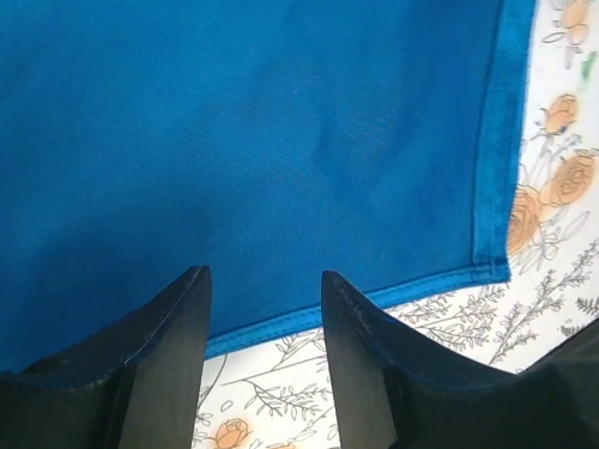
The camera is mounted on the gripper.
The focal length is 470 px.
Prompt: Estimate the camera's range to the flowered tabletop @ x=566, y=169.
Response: 243 mm

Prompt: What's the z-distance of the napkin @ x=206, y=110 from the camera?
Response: 160 mm

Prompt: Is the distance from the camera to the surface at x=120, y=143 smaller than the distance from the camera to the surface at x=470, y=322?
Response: yep

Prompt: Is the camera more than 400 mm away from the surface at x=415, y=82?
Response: nope

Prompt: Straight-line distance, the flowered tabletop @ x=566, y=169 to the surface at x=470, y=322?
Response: 93 mm

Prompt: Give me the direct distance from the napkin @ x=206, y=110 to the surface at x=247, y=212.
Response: 42 mm

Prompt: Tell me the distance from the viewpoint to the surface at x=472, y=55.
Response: 188 mm

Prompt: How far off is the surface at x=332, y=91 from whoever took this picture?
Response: 174 mm

